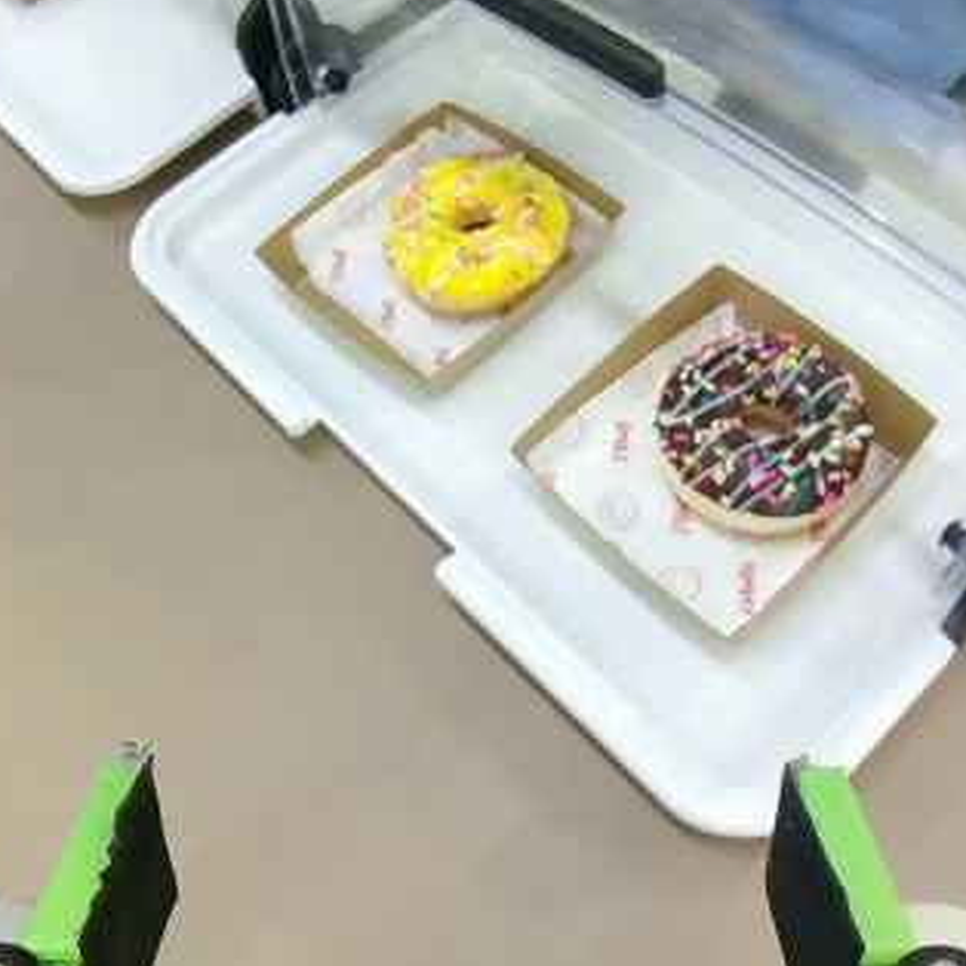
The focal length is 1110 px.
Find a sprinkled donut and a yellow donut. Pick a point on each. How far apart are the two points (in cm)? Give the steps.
Sprinkled donut: pixel (764, 429), depth ≈ 45.6 cm
Yellow donut: pixel (478, 235), depth ≈ 54.0 cm
Offset across the image ≈ 15.2 cm
Depth offset = 54.0 − 45.6 = 8.4 cm
Straight-line distance = √(offset across the image² + depth offset²) = √(15.2² + 8.4²) = 17.4 cm
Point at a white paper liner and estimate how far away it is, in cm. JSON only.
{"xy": [601, 466], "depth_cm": 49.8}
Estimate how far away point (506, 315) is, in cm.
54.1
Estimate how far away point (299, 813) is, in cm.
45.2
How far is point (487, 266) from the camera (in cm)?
52.9
